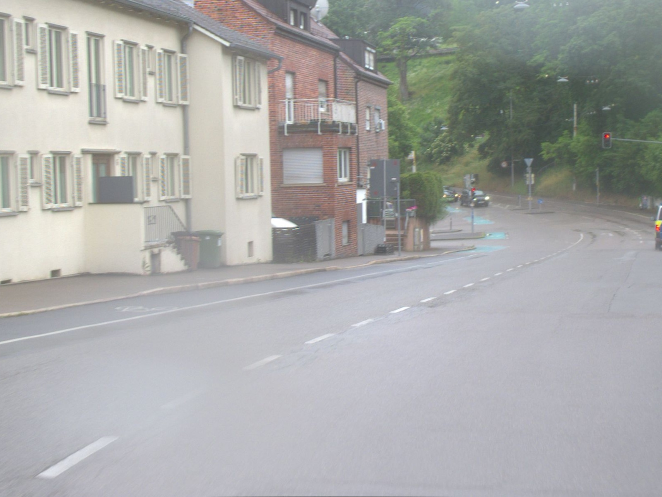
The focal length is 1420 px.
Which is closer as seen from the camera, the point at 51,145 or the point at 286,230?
the point at 51,145

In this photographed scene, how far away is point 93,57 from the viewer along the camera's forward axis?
33.3 metres

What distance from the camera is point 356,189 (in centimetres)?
5251

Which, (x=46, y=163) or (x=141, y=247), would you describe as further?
(x=141, y=247)

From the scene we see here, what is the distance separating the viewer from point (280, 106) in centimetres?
4486

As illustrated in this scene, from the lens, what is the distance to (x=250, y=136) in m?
41.9

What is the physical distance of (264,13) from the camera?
5088 centimetres

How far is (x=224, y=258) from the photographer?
1565 inches

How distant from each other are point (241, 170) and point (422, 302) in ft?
58.0

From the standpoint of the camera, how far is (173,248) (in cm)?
3471

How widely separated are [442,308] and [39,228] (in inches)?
451

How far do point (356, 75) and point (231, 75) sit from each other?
26207 millimetres

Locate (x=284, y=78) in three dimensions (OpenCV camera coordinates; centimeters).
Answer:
(-167, -608, 5094)

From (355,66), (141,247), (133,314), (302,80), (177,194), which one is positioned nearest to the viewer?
(133,314)

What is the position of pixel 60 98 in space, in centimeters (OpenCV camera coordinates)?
(-605, -331, 3158)

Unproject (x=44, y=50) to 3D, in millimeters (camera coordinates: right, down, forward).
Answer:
(-6230, -4278, 30822)

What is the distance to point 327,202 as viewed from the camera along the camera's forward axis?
5124 cm

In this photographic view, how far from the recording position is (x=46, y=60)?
30858 millimetres

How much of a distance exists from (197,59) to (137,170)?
5541 millimetres

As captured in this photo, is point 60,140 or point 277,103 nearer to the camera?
point 60,140

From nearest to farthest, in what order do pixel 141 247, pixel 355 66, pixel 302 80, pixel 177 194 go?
pixel 141 247 < pixel 177 194 < pixel 302 80 < pixel 355 66

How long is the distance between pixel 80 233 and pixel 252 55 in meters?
10.9

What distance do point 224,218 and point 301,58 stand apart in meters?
14.0
